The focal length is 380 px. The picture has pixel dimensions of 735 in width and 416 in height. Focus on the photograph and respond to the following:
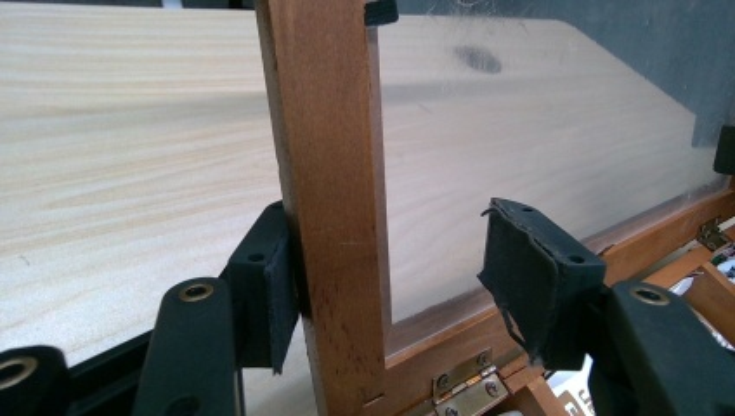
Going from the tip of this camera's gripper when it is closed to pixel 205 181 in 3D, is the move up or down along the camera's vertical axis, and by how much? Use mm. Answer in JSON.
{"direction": "up", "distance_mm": 22}

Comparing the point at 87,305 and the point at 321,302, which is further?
the point at 87,305

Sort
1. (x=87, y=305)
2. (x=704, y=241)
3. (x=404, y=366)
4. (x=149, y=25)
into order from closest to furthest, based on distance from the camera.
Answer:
(x=404, y=366) < (x=87, y=305) < (x=704, y=241) < (x=149, y=25)

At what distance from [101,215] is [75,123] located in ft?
0.210

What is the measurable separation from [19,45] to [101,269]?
16.6 cm

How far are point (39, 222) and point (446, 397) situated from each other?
17.6cm

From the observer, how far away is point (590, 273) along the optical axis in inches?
2.70

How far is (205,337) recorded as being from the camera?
0.186 feet

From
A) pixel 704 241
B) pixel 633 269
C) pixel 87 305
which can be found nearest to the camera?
pixel 87 305

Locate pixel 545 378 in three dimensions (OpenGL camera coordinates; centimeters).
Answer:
(5.8, -5.6, -12.2)

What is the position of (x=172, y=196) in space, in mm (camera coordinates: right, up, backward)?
(-95, 6, -183)

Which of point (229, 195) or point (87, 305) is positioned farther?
point (229, 195)

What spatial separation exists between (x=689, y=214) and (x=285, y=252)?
8.34 inches

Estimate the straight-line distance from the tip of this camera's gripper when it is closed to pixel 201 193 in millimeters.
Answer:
121

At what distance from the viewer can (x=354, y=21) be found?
0.213 feet

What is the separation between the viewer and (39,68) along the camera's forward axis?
0.212m

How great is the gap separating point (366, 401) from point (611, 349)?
0.050 m

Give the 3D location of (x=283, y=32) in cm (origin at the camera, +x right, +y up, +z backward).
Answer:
(-1.4, 3.0, -6.4)

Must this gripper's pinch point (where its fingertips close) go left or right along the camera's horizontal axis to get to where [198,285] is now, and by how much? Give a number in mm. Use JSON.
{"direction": "left", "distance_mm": 40}

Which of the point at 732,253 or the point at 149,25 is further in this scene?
the point at 149,25

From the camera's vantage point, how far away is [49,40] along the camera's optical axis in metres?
0.229

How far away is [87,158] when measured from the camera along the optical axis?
18.4 centimetres

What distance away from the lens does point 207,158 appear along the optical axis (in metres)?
0.204

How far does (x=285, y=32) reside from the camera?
0.064 m

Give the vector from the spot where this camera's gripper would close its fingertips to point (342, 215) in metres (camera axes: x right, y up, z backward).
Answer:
(-0.014, 0.006, 0.042)

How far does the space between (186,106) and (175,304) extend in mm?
194

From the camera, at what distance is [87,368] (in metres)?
0.060
